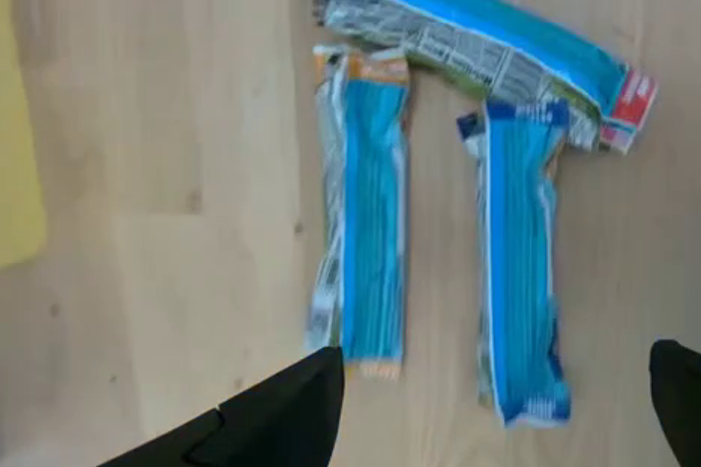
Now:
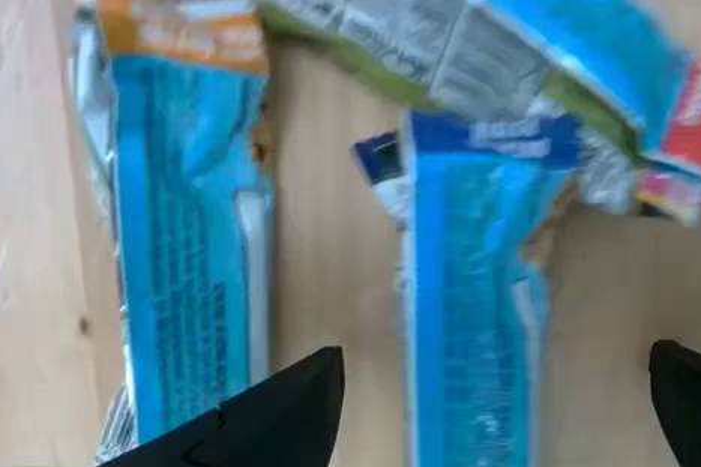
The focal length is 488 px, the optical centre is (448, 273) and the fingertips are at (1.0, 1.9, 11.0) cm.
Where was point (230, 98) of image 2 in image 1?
[393, 98]
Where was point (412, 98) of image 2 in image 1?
[484, 94]
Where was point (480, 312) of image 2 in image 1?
[521, 200]
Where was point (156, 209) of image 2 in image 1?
[359, 154]
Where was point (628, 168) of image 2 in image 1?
[593, 126]
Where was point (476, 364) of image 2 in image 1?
[520, 227]
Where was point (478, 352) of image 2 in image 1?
[520, 221]
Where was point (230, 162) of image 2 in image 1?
[390, 131]
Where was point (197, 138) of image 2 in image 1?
[377, 119]
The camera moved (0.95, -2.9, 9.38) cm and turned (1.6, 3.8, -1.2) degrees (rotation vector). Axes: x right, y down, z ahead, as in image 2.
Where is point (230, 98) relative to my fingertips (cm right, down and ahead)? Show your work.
Same point in image 1: (393, 98)
Lens distortion: small
With the camera's turn undone = (393, 98) rotated by (-1.6, -3.8, 1.2) degrees = (364, 110)
Parallax in x = 364 - 230 = 134 px
Pixels from centre = 364 - 448 = -84 px
Depth = (focal length × move right - pixels from centre × move ahead) / parallax = (488 × 0.95 - (-84) × 9.38) / 134 = (463.6 - (-787.92)) / 134 = 1251.52 / 134 = 9.3 cm
Right of the camera = (x - centre x) × depth / focal length = (230 - 448) × 9.3 / 488 = -4.2 cm
Down from the camera = (y - centre y) × depth / focal length = (98 - 273) × 9.3 / 488 = -3.3 cm
Offset = (right, down, depth) - fingertips = (-4.2, -3.3, 9.3) - (1.0, 1.9, 11.0) = (-5.2, -5.2, -1.7) cm
Would the fingertips close on that exact spot? no
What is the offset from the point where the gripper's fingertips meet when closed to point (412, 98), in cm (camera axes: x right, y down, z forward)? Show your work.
Same point in image 1: (484, 94)
Lens distortion: small
With the camera's turn undone = (484, 94) rotated by (-1.6, -3.8, 1.2) degrees = (455, 110)
Parallax in x = 455 - 412 = 43 px
Pixels from centre = 455 - 448 = 7 px
Depth = (focal length × move right - pixels from centre × move ahead) / parallax = (488 × 0.95 - 7 × 9.38) / 43 = (463.6 - 65.66) / 43 = 397.94 / 43 = 9.3 cm
Right of the camera = (x - centre x) × depth / focal length = (412 - 448) × 9.3 / 488 = -0.7 cm
Down from the camera = (y - centre y) × depth / focal length = (98 - 273) × 9.3 / 488 = -3.3 cm
Offset = (right, down, depth) - fingertips = (-0.7, -3.3, 9.3) - (1.0, 1.9, 11.0) = (-1.7, -5.2, -1.7) cm
Would the fingertips close on that exact spot? no
